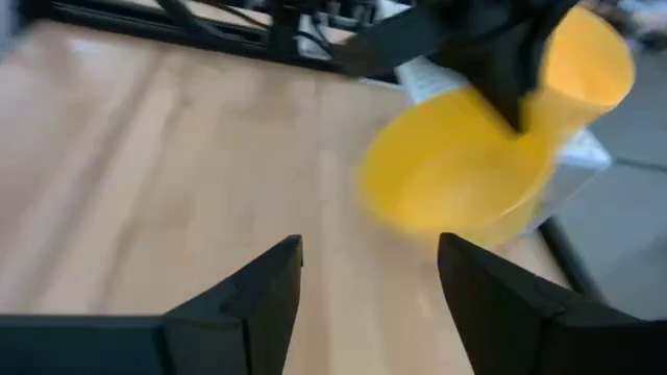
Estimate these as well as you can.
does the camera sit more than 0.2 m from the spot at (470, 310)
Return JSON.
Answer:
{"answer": false}
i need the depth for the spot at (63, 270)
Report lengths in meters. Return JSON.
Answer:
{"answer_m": 0.285}
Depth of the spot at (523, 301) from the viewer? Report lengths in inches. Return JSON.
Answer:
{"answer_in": 2.5}
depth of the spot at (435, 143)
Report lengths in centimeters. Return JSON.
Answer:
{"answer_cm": 27.8}
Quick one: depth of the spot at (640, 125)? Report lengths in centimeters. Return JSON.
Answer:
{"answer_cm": 289.6}
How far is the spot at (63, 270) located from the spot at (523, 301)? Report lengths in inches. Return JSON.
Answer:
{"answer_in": 13.8}
